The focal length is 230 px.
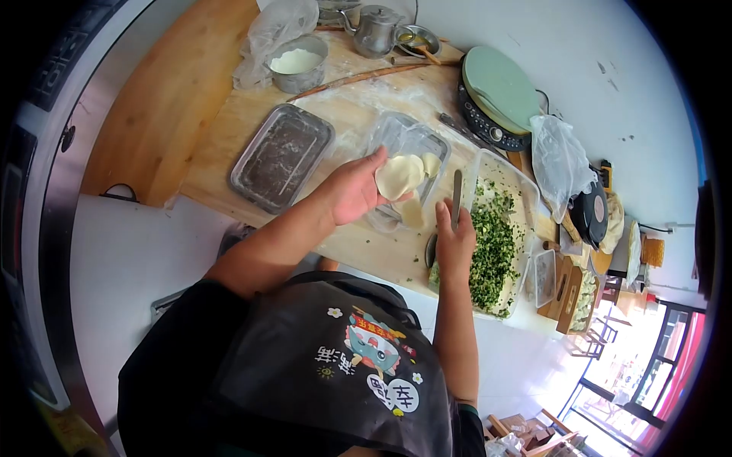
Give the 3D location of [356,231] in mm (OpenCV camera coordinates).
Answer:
(0, -19, 542)

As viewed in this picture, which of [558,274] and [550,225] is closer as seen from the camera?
[558,274]

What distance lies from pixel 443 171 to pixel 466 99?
8.82 inches

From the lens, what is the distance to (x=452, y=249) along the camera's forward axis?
0.34 metres

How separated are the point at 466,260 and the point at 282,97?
1.886 feet

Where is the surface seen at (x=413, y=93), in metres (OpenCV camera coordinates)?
(0.161, -0.410, 0.550)

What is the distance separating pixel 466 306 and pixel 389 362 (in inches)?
6.41

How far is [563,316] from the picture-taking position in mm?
467

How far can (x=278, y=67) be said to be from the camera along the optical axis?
0.47 m

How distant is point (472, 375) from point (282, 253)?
34.9 centimetres

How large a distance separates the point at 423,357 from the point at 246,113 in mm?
652

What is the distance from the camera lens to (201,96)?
1.307 feet

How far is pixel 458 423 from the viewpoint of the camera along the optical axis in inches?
8.07

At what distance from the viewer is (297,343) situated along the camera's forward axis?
0.20m

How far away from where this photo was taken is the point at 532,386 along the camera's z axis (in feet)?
5.68

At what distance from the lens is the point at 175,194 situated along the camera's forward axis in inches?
18.69

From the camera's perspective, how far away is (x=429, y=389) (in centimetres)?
22.6

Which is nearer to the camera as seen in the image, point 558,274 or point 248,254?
point 248,254

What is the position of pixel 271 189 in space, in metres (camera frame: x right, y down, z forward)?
(-0.197, -0.117, 0.514)

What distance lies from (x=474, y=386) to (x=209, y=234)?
965 millimetres

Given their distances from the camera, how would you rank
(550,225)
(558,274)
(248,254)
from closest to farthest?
(248,254) < (558,274) < (550,225)

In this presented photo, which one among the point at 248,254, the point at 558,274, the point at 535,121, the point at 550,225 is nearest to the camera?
the point at 248,254
